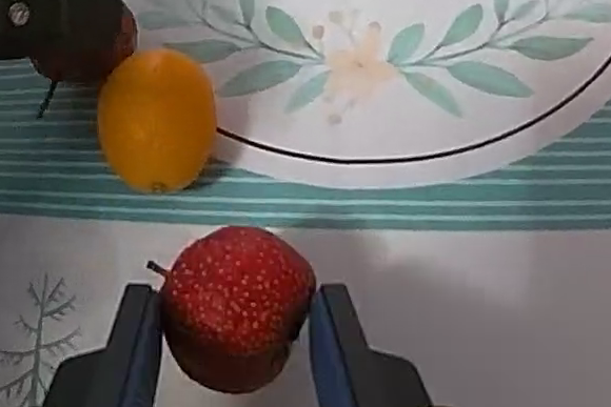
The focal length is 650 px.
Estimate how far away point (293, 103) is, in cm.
17.7
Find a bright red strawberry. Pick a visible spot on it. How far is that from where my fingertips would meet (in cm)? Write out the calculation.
Where the fingertips would meet: at (238, 312), depth ≈ 12.9 cm
Bright red strawberry: at (237, 320), depth ≈ 11.5 cm
Ahead = object depth − fingertip depth = 11.5 − 12.9 = -1.4 cm
Right of the fingertips ≈ 0.0 cm
Down from the fingertips ≈ -0.3 cm
Total distance = √(ahead² + right² + down²) = √((-1.4)² + 0.0² + (-0.3)²) = 1.4 cm
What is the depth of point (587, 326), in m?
0.136
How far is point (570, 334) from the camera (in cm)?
13.6
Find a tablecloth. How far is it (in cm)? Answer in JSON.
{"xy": [441, 275], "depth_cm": 15.0}
